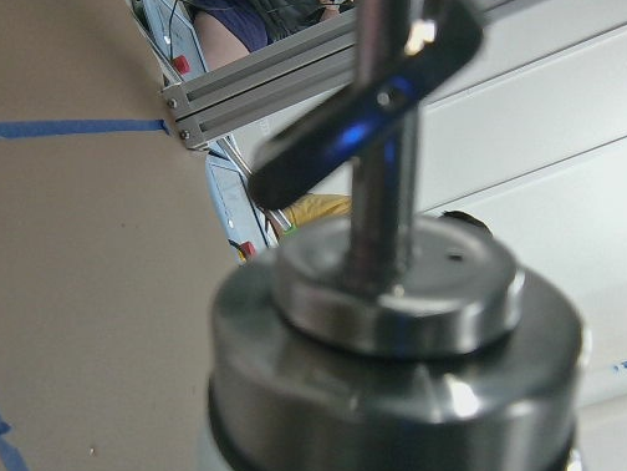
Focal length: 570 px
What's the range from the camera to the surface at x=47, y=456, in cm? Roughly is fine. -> 26 centimetres
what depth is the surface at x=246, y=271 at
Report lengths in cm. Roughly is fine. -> 17 centimetres
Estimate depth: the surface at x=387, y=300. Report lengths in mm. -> 134 millimetres
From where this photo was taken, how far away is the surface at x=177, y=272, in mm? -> 465 millimetres
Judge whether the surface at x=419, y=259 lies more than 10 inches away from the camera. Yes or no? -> no
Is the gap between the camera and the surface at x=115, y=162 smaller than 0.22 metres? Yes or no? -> no
